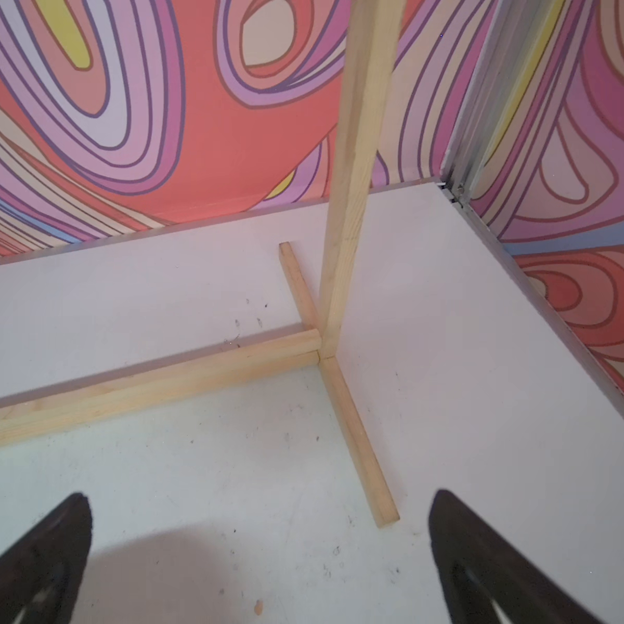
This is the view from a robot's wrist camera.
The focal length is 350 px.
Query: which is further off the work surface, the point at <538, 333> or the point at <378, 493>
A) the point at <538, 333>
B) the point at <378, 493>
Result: B
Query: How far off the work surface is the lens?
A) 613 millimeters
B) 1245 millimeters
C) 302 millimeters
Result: C
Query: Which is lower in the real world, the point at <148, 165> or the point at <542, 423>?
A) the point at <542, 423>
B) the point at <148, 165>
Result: A
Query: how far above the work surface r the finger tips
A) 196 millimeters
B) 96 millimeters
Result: A
